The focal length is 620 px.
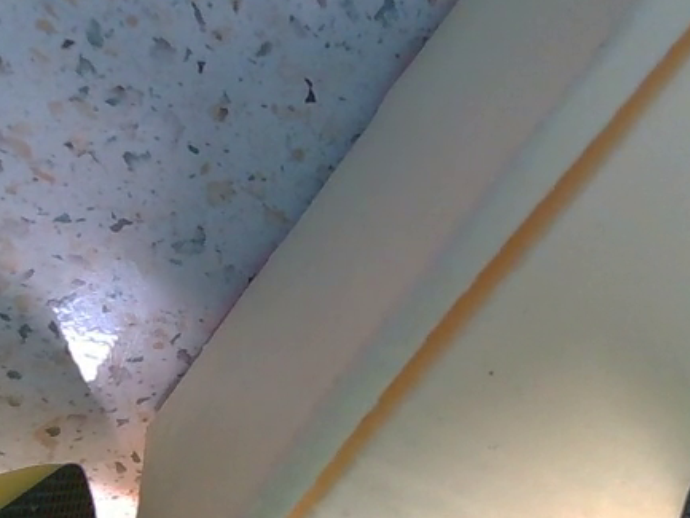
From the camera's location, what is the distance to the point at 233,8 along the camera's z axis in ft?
0.264

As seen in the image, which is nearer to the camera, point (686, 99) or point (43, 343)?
point (686, 99)

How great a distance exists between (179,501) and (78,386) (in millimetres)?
29

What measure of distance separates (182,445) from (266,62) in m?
0.054

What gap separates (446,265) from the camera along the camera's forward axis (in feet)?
0.198

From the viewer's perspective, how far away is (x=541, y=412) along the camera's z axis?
2.82 inches

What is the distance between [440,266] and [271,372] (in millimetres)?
28

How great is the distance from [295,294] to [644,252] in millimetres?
43

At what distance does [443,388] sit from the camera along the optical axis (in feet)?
0.215

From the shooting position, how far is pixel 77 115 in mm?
81

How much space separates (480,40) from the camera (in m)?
0.076

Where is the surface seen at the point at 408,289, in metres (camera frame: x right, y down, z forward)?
(0.006, 0.003, 0.061)

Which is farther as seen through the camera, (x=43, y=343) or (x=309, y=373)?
(x=43, y=343)

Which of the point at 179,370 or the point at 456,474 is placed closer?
the point at 456,474

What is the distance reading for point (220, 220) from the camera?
0.092m

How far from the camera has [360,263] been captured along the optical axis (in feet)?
0.235

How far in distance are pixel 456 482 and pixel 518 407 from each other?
1.2cm

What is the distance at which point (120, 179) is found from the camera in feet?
0.281

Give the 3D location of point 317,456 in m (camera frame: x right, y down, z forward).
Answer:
(-0.003, 0.021, 0.065)

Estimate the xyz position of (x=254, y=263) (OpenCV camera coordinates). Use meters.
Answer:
(-0.014, 0.001, 0.096)

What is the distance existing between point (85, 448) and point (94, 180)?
1.80 inches
